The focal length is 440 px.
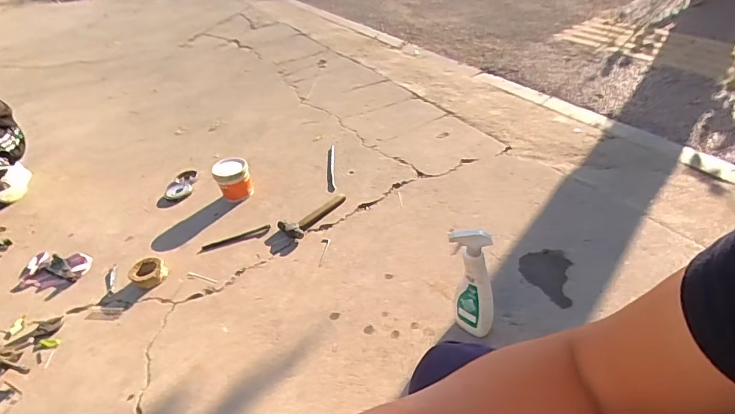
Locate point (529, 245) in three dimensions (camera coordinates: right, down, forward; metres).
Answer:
(0.453, 0.107, 1.229)

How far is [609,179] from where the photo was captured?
141.5 centimetres

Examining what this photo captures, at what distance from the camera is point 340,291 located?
118.4 cm

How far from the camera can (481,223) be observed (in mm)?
1331

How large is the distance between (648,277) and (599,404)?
0.888 m

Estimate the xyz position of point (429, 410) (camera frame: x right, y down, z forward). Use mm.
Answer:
(49, 159, 342)

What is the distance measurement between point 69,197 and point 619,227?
1911mm

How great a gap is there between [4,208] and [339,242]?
1370 millimetres

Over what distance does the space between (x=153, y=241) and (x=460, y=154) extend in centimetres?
110.3

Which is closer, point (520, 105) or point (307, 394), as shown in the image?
point (307, 394)

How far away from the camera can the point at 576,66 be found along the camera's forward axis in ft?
7.539

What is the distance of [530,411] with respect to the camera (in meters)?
0.340

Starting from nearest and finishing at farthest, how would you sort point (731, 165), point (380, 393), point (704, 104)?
point (380, 393) < point (731, 165) < point (704, 104)

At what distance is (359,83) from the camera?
2.191 meters

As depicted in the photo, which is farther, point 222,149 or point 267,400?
point 222,149

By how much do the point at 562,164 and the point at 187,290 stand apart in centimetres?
129.4

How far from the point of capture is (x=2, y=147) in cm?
165.5

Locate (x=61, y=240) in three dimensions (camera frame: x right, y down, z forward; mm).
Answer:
(-1037, 112, 1486)

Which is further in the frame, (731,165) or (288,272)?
(731,165)

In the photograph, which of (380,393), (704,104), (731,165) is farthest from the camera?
(704,104)

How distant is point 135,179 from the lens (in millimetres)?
1746

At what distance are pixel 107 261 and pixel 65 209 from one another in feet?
1.372

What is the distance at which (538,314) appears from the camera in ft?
3.436
